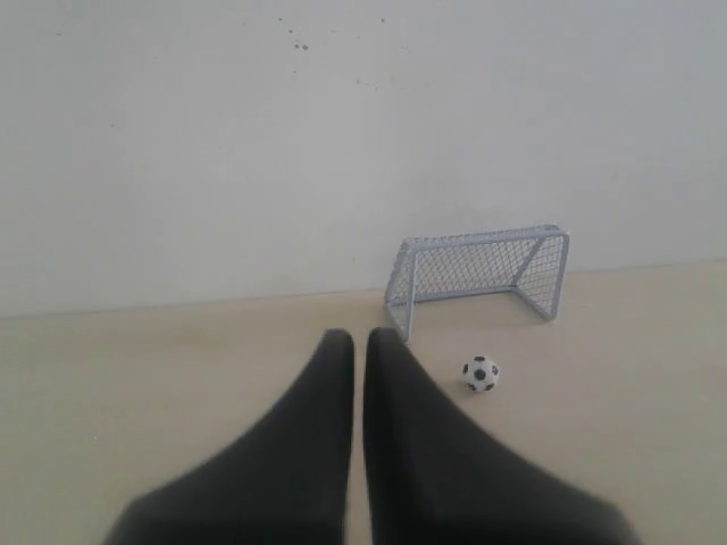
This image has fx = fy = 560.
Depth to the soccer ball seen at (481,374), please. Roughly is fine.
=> around 572 millimeters
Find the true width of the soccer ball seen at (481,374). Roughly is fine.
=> around 33 millimeters
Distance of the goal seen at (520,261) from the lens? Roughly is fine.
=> around 754 millimeters
